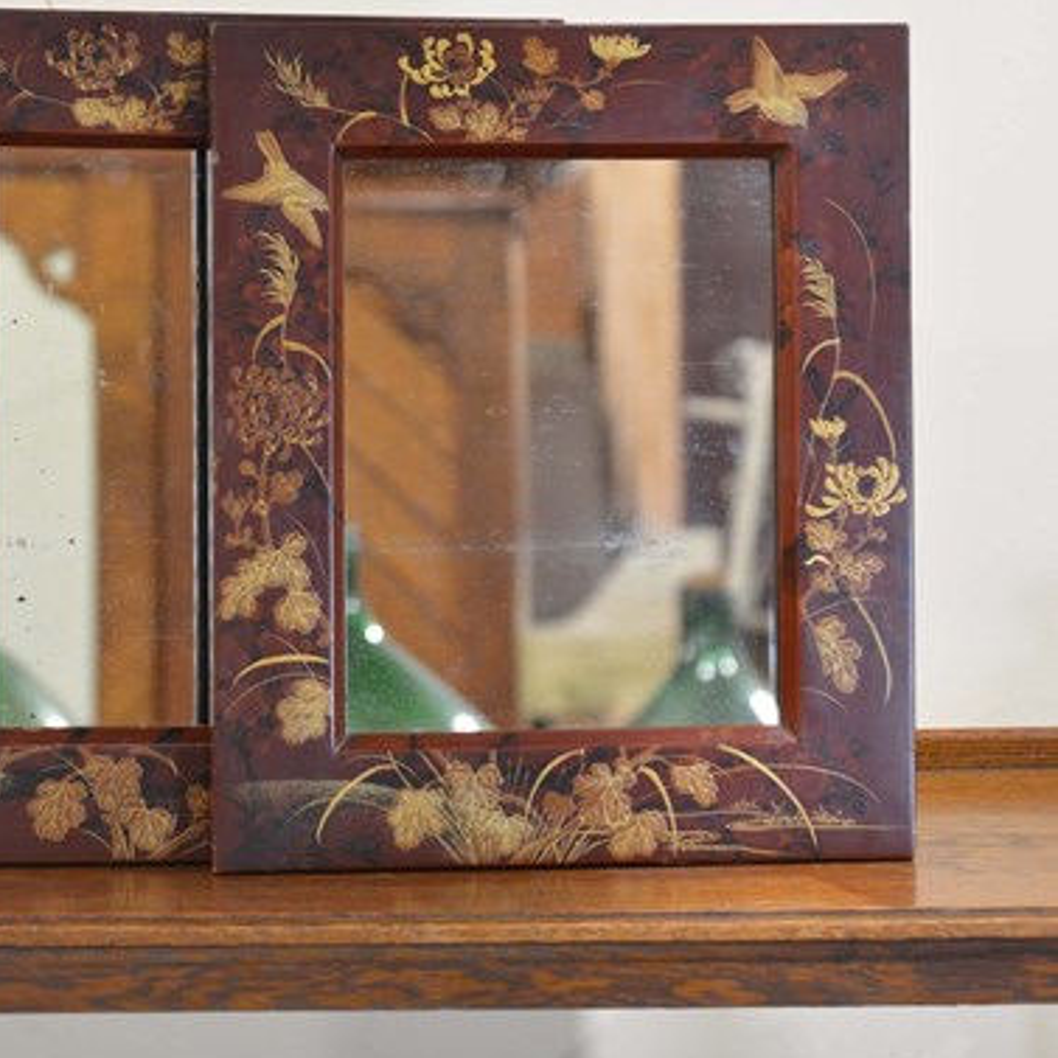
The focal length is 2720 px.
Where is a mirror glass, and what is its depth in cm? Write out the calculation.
Pixel: (91, 439)
Opposite edges: (91, 147), (96, 725)
Span in pixels = √((96 - 91)² + (725 - 147)²) = 578 px
Actual span ≈ 24.4 cm
Distance from the camera = focal length · actual span / span in pixels = 2720 · 24.4 / 578 = 114.8 cm
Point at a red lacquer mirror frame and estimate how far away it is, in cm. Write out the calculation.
Pixel: (818, 453)
Opposite edges: (557, 32), (573, 857)
Span in pixels = √((573 - 557)² + (857 - 32)²) = 825 px
Actual span ≈ 34.3 cm
Distance from the camera = focal length · actual span / span in pixels = 2720 · 34.3 / 825 = 113.1 cm
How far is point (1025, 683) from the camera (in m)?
1.43
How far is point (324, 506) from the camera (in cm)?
112.7
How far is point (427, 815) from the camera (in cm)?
112.2
